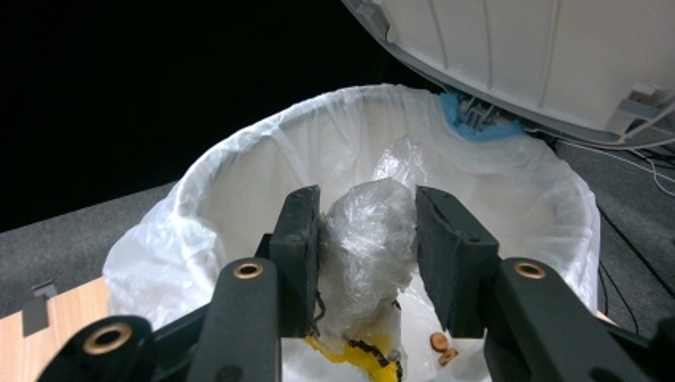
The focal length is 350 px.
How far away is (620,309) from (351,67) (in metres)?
1.16

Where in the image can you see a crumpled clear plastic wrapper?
[366,231]

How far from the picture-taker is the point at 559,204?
7.51 inches

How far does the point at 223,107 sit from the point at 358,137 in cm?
83.1

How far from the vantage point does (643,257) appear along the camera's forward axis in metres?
1.22

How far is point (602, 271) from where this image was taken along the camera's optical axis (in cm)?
117.2

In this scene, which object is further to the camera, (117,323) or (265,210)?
(265,210)

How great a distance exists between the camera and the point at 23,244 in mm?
1145

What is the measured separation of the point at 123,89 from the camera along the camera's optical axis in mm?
839

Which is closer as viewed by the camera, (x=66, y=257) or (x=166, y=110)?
(x=166, y=110)

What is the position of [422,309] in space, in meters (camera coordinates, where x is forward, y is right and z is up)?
(0.340, 0.085, -0.116)

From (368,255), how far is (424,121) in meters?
0.18

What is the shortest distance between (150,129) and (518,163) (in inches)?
37.89

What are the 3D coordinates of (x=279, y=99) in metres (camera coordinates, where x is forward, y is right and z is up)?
(1.087, -0.179, 0.291)

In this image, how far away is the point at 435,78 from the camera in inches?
9.62

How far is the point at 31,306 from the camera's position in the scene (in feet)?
1.23

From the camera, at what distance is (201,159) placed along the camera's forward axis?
191 millimetres

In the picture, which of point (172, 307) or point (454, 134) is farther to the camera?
point (454, 134)
